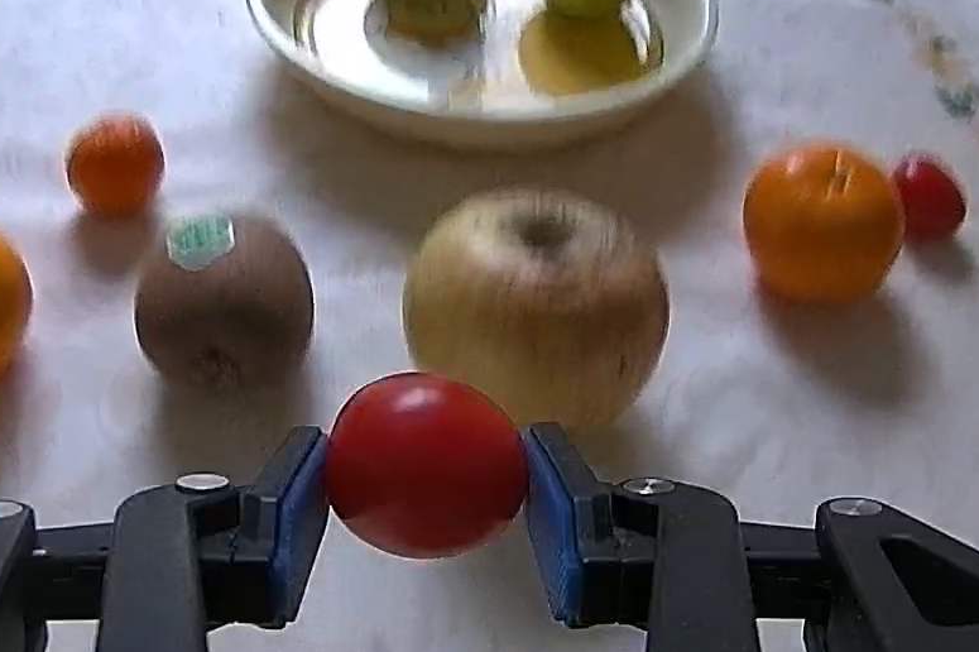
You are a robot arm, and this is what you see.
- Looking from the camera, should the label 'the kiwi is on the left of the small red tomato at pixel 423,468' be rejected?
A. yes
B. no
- B
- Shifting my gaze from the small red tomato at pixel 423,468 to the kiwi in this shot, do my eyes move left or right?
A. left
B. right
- A
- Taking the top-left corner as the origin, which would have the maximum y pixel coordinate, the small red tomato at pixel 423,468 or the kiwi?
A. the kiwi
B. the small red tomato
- B
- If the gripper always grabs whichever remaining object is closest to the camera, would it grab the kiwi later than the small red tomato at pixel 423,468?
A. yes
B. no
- A
